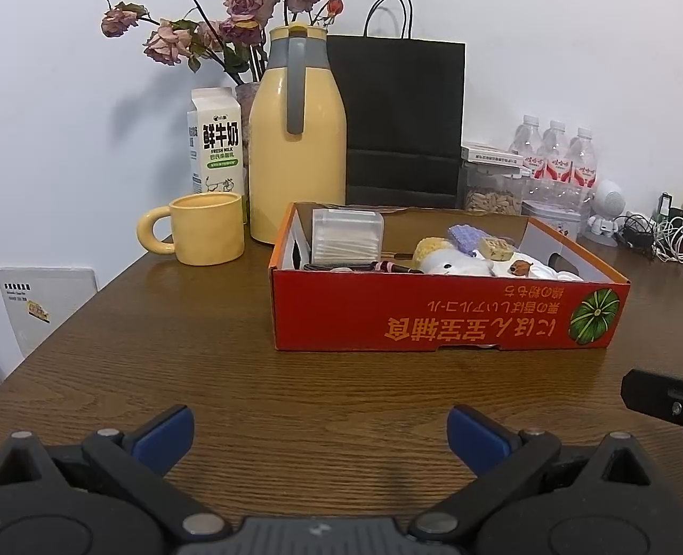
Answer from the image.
Prompt: In the actual world, the white board at (46, 299) is how far from the surface at (71, 279) (cm)? Digits only.
Response: 14

Prompt: Please compute the straight-line distance between the yellow thermos jug at (297, 139) and the surface at (527, 414). (in cm) Digits only.
Response: 41

Prompt: What's the as-the-crow-flies distance from the surface at (20, 384) to the surface at (516, 239) (cm)? Digits only.
Response: 59

Prompt: how far is the surface at (587, 352) from the surface at (600, 102) in real life
(in cm) Digits only.
Response: 64

